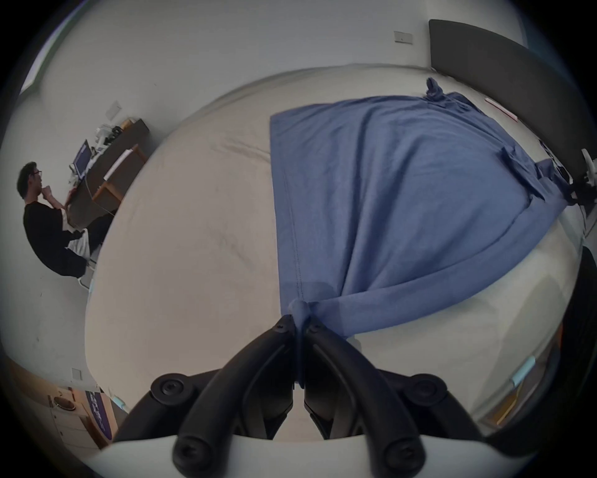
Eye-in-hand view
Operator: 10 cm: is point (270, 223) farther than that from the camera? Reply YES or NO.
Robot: YES
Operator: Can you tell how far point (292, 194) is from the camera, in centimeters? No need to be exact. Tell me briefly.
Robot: Looking through the camera, point (292, 194) is about 22 cm away.
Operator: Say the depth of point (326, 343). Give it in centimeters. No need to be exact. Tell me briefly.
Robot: The camera sees point (326, 343) at a depth of 7 cm.
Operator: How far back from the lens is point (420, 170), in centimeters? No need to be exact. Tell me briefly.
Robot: Point (420, 170) sits 19 cm from the camera.
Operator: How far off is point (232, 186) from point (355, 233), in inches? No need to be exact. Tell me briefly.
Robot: The distance from point (355, 233) to point (232, 186) is 8 in.
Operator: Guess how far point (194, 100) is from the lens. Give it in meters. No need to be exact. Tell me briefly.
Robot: Seen from the camera, point (194, 100) lies at a depth of 0.82 m.
